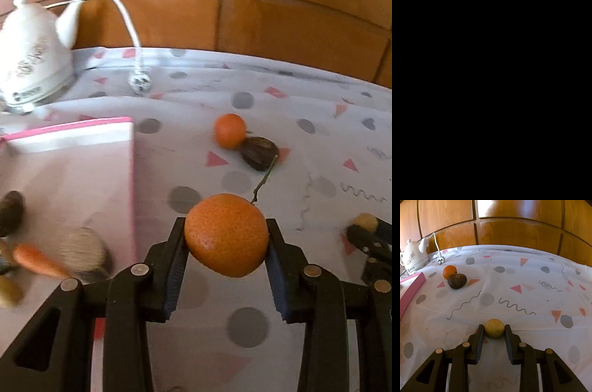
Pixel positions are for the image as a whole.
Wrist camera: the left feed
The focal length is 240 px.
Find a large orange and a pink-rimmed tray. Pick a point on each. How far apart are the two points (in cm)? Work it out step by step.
Large orange: at (227, 234), depth: about 9.4 cm
Pink-rimmed tray: at (71, 170), depth: about 21.3 cm
Difference in the image plane: about 16.2 cm
Depth difference = 21.3 - 9.4 = 11.9 cm
Total distance = sqrt(difference in the image plane^2 + depth difference^2) = sqrt(16.2^2 + 11.9^2) = 20.1 cm
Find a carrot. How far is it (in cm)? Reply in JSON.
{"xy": [36, 259], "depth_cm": 12.6}
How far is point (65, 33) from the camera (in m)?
0.283
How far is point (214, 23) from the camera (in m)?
0.401
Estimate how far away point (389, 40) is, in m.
0.405
